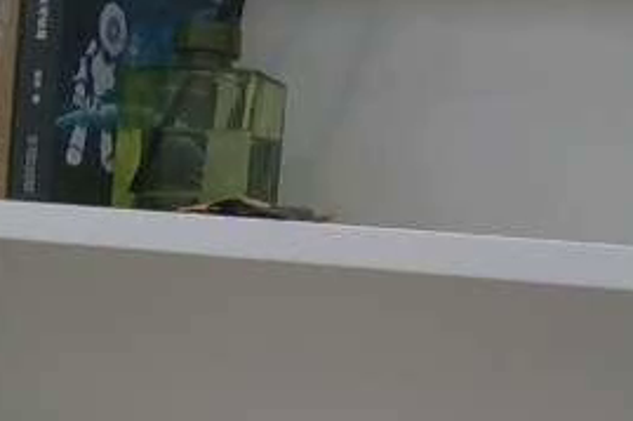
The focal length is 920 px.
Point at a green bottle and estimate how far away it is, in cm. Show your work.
Position in the image: (201, 118)
Endpoints: (118, 116), (283, 116)
Apparent size = 283 − 118 = 165 px
Real size ≈ 9.5 cm
Distance from the camera = focal length × real size ÷ apparent size = 920 × 9.5 ÷ 165 = 53.0 cm
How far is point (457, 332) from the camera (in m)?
0.618
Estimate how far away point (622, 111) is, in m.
0.594
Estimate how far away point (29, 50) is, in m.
0.484
